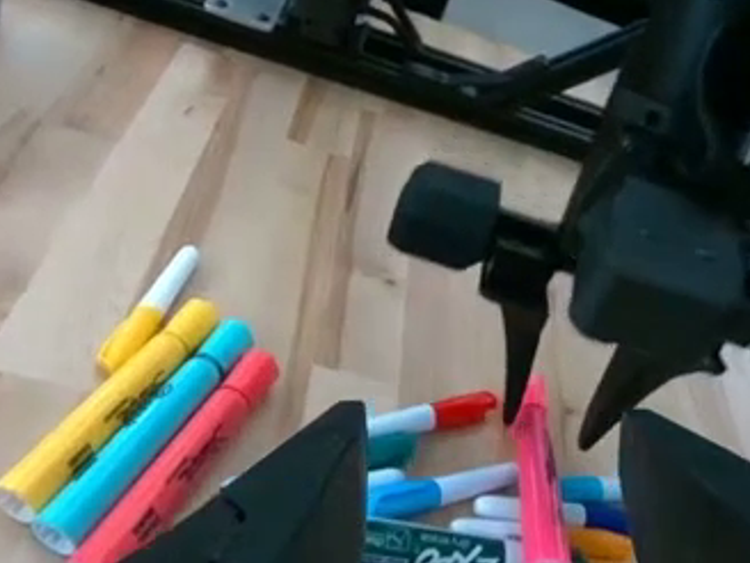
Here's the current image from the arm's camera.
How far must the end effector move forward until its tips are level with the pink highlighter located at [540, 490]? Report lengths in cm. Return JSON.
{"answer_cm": 16.9}
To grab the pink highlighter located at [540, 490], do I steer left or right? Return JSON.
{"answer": "right"}
